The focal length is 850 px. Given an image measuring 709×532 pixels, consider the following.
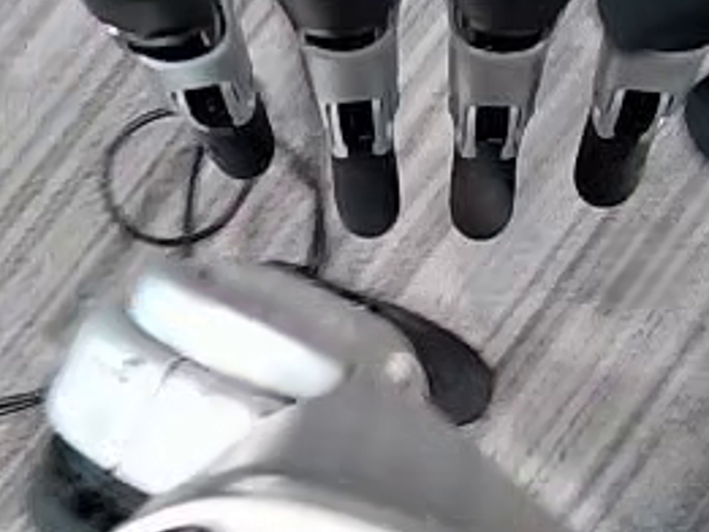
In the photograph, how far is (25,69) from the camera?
563mm

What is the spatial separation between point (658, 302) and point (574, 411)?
0.090 meters

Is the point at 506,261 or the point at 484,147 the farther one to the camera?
the point at 506,261

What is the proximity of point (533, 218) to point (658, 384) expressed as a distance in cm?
13.6

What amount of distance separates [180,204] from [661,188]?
0.309 meters

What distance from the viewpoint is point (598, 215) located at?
536 mm

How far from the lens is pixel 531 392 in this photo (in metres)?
0.536

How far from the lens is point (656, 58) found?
14.1cm

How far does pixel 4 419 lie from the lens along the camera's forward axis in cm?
56.1

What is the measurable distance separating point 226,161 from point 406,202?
14.67 inches

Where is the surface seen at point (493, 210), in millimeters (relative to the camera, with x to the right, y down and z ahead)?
(32, -12, 190)

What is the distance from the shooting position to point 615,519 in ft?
1.739

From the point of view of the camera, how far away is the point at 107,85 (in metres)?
0.560

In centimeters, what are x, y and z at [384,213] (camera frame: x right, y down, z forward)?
(0.7, -1.2, 19.2)

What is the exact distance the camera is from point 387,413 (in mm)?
267

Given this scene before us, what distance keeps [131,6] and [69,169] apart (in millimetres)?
472

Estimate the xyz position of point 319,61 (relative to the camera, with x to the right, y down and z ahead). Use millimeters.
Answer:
(-6, -37, 158)

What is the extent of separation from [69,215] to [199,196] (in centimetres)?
8.2

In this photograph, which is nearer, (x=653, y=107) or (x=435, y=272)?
(x=653, y=107)

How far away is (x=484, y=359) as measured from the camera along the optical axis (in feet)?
1.769
